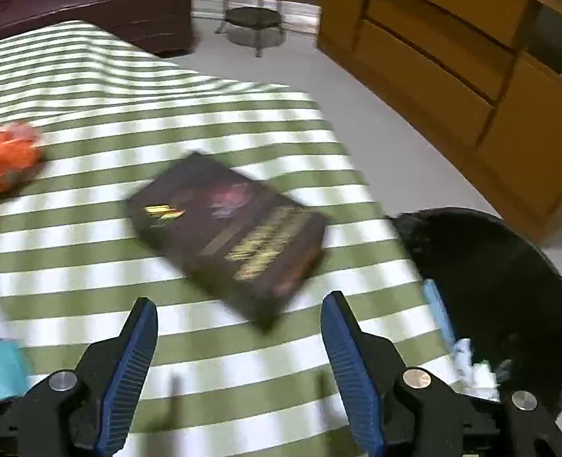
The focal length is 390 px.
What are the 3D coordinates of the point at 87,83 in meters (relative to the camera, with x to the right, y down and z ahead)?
(-0.181, -0.137, 0.312)

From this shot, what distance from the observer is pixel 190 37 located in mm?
1520

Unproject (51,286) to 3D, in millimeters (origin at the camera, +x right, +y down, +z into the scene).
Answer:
(-111, 30, 162)

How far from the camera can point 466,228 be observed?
355mm

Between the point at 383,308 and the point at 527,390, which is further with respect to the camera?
the point at 527,390

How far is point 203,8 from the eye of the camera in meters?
1.813

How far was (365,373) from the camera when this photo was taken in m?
0.084

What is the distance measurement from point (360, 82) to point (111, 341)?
165.4 centimetres

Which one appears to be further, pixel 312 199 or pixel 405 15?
pixel 405 15

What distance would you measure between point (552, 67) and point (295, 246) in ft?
3.583

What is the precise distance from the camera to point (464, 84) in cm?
106.5

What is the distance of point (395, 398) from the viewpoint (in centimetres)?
7.6

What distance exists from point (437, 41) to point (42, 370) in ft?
4.353

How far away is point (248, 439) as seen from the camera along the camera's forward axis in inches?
5.24

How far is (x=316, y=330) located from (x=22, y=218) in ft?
0.564

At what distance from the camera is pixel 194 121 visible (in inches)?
9.84

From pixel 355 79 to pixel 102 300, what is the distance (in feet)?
5.291

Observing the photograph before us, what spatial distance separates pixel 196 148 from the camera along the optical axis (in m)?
0.235

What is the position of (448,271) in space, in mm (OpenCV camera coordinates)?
(179, 46, 380)

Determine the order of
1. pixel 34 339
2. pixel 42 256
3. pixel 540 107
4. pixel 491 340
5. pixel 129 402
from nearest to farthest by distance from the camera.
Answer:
1. pixel 129 402
2. pixel 34 339
3. pixel 42 256
4. pixel 491 340
5. pixel 540 107

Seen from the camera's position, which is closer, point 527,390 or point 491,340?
point 527,390

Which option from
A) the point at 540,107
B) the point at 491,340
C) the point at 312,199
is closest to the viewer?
the point at 312,199

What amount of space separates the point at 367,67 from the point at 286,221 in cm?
148.6
